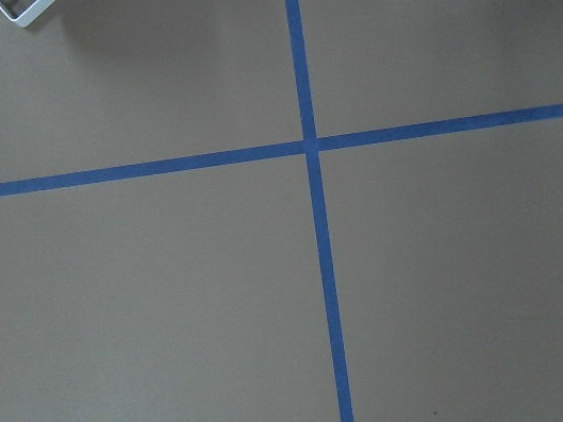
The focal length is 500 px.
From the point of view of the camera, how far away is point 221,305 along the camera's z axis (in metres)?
0.38

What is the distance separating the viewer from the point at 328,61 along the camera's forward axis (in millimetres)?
376

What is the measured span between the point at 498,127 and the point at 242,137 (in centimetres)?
19.3

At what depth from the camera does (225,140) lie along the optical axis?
37.9cm

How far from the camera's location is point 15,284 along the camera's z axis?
38.2 cm

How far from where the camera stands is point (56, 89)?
376 mm

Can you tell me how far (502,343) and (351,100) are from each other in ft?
0.72

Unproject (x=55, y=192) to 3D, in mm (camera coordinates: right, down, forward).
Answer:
(-176, -14, 379)

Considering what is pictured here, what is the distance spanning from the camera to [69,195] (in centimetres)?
38.0

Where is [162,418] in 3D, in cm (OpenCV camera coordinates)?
(-9.5, 16.5, 38.8)

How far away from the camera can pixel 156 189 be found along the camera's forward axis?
0.38m

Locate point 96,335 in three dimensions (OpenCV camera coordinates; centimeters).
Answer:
(-14.7, 9.9, 38.5)

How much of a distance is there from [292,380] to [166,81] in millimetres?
251

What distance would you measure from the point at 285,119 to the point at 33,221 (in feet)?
0.70

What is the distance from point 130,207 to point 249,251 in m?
0.10

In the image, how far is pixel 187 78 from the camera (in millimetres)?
376

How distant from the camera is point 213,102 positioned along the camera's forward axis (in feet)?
1.24

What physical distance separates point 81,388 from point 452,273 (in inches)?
12.03
